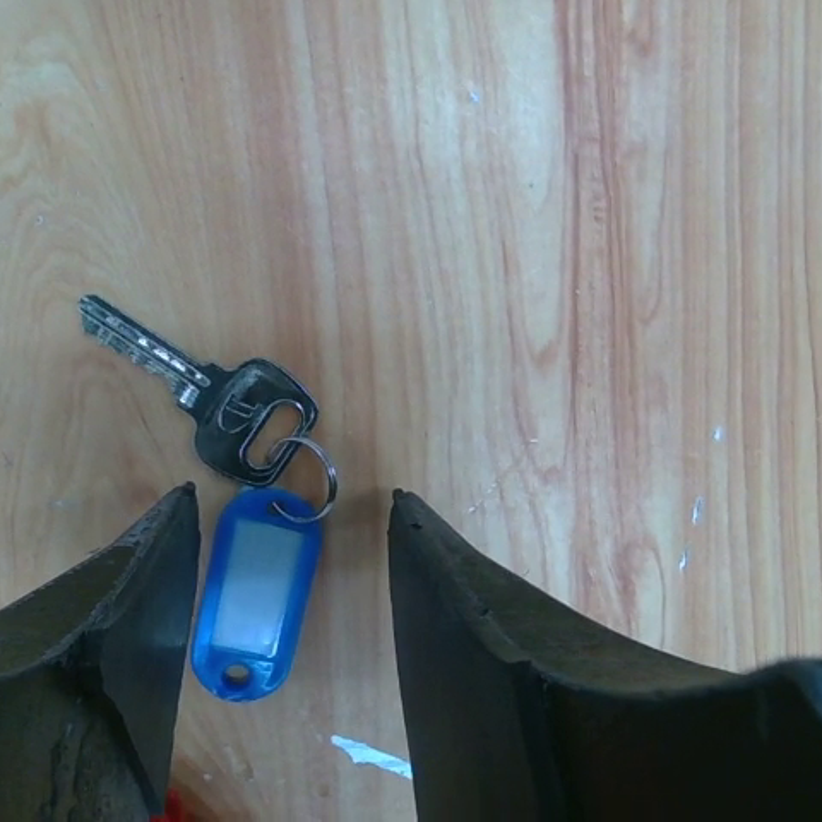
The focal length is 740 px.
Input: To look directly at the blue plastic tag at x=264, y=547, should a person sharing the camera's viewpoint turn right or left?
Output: Left
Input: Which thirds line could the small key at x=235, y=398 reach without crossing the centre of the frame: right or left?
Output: Left
